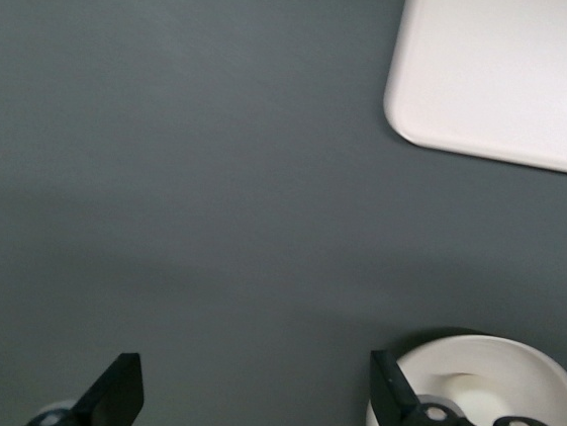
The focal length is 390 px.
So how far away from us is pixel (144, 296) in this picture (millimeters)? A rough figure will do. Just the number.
427
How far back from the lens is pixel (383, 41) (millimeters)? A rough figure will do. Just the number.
352
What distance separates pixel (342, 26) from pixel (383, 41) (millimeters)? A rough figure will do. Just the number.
39
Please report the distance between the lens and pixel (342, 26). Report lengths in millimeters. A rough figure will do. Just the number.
355
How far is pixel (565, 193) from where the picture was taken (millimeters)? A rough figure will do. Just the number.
351
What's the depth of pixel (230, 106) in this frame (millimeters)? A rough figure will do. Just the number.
380
